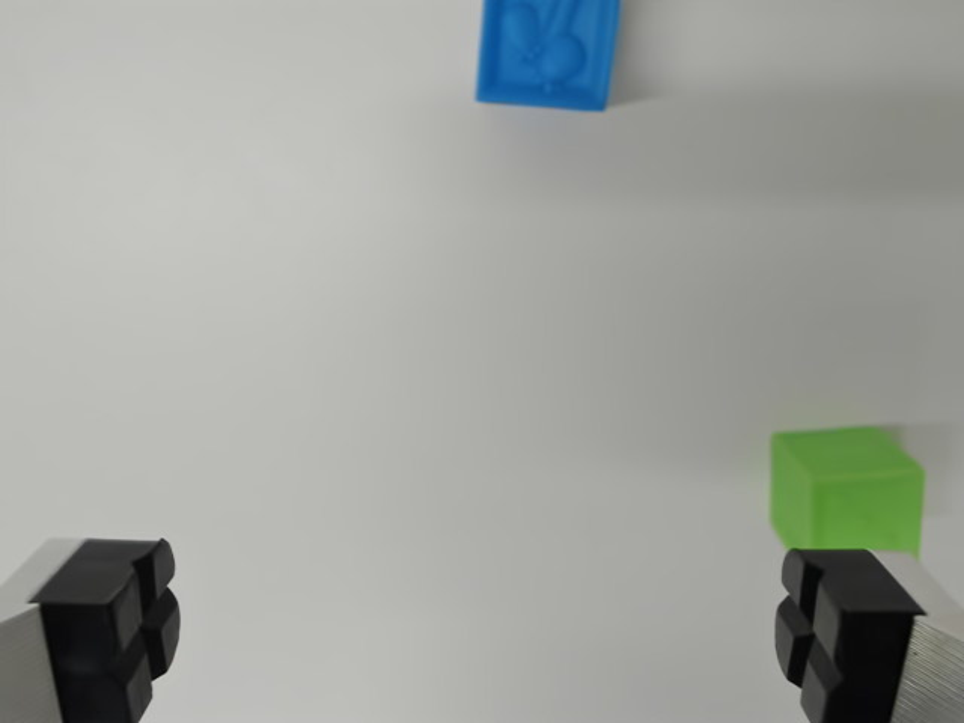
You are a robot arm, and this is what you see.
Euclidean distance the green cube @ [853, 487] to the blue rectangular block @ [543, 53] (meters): 0.238
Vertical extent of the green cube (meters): 0.054
